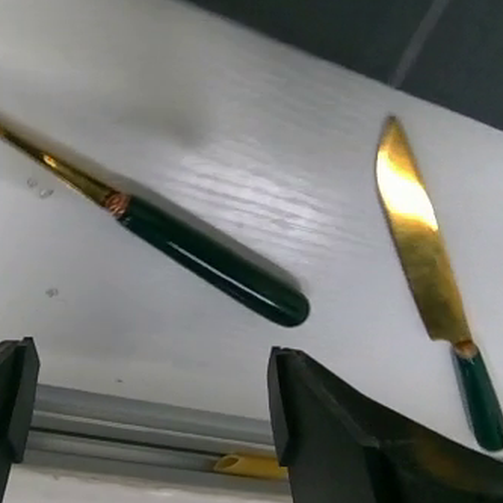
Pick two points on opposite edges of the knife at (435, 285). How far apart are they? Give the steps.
True span ≈ 1.6 cm
Endpoints: (412, 294), (454, 279)
Apparent span = √((454 - 412)² + (294 - 279)²) = 45 px
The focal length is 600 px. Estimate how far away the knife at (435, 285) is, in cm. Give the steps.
Depth = focal length × true span / apparent span = 600 × 1.6 / 45 = 21.3 cm
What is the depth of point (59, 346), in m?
0.22
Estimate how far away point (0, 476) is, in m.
0.13
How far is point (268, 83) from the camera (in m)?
0.17
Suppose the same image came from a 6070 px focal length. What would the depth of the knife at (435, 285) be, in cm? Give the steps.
Depth = focal length × true span / apparent span = 6070 × 1.6 / 45 = 215.8 cm
